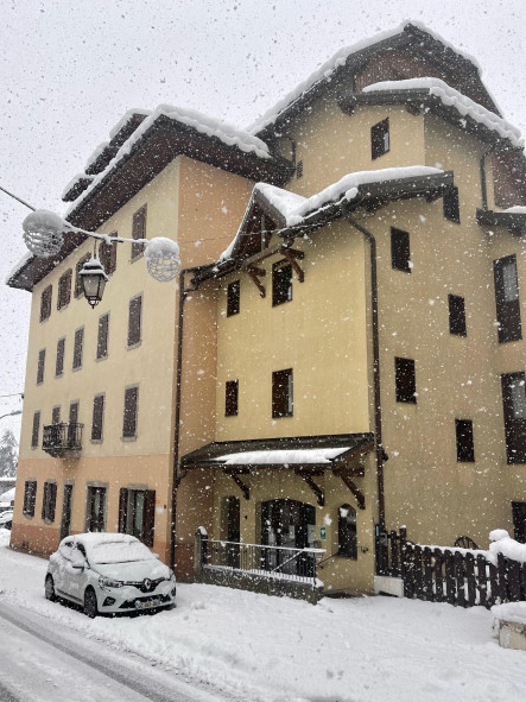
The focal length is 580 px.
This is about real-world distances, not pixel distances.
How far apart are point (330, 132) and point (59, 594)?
16522 millimetres

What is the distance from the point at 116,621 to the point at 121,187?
646 inches

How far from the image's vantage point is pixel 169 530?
1759cm

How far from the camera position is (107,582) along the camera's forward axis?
39.0 ft

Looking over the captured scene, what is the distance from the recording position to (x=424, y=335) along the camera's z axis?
16116 mm

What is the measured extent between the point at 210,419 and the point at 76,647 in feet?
33.7

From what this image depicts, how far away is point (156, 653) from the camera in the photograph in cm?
906

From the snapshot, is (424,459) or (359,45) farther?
(359,45)

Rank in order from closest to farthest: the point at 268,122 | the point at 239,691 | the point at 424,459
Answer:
1. the point at 239,691
2. the point at 424,459
3. the point at 268,122

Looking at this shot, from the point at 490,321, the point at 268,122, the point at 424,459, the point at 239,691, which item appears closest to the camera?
the point at 239,691

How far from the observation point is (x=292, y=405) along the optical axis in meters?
16.7

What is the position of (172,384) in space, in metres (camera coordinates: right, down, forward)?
(-2.91, 1.07, 18.59)

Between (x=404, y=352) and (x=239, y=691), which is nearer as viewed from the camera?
(x=239, y=691)

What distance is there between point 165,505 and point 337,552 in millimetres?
5966

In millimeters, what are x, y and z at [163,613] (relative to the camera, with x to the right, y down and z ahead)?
(-2093, 5504, 12057)

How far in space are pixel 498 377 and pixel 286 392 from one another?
657 cm

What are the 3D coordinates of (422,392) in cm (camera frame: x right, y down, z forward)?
(426, 112, 1558)

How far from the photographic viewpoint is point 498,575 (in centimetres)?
1095

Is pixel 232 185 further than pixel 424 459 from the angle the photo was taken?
Yes

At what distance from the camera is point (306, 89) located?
20.3 meters

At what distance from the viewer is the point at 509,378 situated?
17.8m

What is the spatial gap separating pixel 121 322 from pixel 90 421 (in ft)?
14.9

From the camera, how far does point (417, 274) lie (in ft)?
54.0
